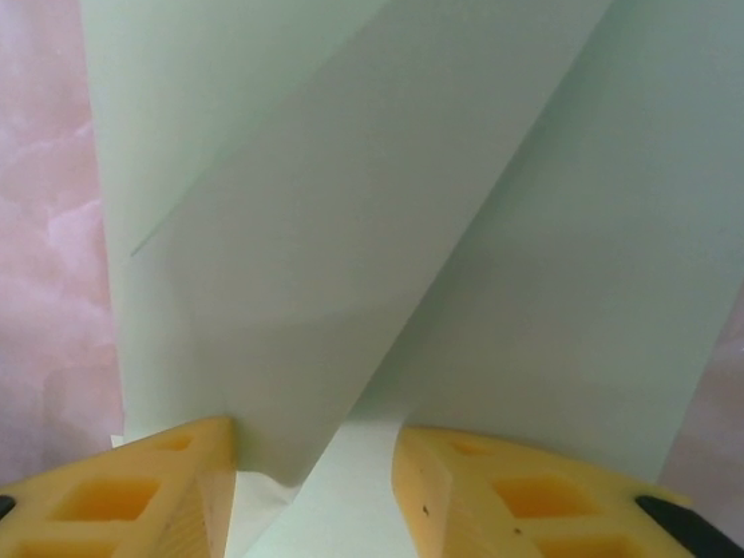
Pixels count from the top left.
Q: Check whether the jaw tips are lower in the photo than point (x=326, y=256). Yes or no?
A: yes
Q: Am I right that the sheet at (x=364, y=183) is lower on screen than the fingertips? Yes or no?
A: no
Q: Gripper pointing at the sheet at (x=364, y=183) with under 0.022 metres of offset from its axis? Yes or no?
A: no
